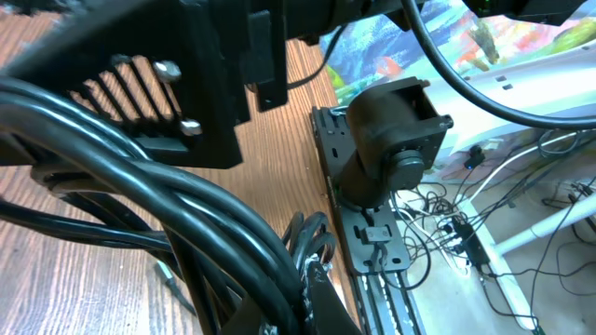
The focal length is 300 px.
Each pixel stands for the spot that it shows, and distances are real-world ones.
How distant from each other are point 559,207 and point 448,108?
6.451 ft

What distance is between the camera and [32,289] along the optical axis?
0.255m

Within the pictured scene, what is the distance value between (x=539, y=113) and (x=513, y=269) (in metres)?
1.464

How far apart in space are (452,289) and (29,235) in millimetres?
1426

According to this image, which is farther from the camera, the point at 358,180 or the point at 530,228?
the point at 530,228

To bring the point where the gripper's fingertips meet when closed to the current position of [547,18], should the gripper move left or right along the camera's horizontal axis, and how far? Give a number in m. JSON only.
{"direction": "right", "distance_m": 0.139}

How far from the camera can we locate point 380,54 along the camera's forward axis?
0.903 m

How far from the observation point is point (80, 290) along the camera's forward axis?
26.3 centimetres

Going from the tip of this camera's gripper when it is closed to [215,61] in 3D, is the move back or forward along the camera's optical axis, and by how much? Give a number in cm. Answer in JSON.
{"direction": "back", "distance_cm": 1.8}

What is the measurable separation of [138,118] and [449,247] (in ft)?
5.073

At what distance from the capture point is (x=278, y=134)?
43.1cm

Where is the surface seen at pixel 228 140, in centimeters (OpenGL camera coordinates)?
(-2.3, 0.9, -10.0)

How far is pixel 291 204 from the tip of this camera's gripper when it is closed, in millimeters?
274

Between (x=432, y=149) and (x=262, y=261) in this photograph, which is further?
(x=432, y=149)

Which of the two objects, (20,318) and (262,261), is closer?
(262,261)

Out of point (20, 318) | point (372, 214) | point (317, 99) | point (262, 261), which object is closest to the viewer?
point (262, 261)

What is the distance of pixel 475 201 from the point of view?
1473 millimetres

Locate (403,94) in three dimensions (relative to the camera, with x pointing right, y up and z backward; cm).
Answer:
(9.4, 6.6, -27.2)

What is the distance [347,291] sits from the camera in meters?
0.322

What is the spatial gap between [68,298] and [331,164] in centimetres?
29.6

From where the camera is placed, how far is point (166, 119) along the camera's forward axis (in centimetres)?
9.6

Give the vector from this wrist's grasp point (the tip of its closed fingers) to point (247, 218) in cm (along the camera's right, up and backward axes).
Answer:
(-1.2, 2.1, 1.7)

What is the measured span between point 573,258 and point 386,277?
180.3 centimetres

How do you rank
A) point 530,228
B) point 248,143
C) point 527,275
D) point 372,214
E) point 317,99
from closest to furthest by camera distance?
point 372,214
point 248,143
point 317,99
point 530,228
point 527,275

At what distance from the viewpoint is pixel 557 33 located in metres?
0.854

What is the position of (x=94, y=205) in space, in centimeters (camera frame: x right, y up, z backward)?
(-6.8, -1.2, -10.0)

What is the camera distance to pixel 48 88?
77 mm
